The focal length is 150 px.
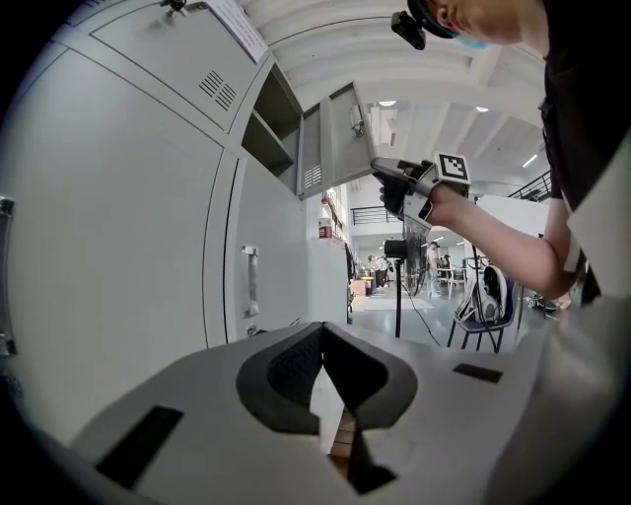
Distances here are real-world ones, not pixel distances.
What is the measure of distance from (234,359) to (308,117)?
752 mm

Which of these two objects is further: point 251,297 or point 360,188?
point 360,188

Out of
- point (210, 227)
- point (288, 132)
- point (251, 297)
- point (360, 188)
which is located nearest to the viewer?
point (210, 227)

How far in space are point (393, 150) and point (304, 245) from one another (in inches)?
227.75

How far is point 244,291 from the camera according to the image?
20.4 centimetres

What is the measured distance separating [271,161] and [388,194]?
43.9 centimetres

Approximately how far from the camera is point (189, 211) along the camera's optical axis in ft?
0.461

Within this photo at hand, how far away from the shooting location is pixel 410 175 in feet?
0.770

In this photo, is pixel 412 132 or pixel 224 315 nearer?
pixel 224 315

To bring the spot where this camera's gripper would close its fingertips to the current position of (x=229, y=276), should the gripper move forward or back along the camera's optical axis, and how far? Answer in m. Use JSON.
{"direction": "forward", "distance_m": 0.079}

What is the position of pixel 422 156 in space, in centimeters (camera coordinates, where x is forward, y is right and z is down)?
(419.8, 377.5, -352.0)

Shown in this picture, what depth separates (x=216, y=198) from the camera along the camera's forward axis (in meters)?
0.176

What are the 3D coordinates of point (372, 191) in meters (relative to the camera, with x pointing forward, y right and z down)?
(5.943, 2.313, -2.640)

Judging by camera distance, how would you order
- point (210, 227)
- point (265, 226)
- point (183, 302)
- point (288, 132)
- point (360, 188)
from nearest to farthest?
point (183, 302) < point (210, 227) < point (265, 226) < point (288, 132) < point (360, 188)

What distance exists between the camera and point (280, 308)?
11.80 inches

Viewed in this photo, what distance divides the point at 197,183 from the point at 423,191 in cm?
34.3

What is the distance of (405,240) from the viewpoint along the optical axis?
1.074 meters

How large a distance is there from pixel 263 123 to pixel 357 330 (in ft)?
1.739

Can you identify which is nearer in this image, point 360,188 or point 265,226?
point 265,226

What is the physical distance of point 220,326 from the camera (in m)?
0.172

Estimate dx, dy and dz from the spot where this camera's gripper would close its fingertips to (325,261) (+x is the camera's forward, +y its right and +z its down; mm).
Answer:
(494, 23, -18)

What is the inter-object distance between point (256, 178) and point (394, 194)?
0.283 m

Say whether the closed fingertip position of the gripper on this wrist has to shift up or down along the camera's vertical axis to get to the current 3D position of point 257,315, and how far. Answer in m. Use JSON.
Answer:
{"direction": "down", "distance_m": 0.051}

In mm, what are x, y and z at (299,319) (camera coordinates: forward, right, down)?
(385, -52, 180)

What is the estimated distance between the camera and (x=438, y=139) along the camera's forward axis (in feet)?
11.018

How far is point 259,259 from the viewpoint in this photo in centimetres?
24.8

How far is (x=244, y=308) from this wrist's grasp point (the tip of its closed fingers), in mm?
154
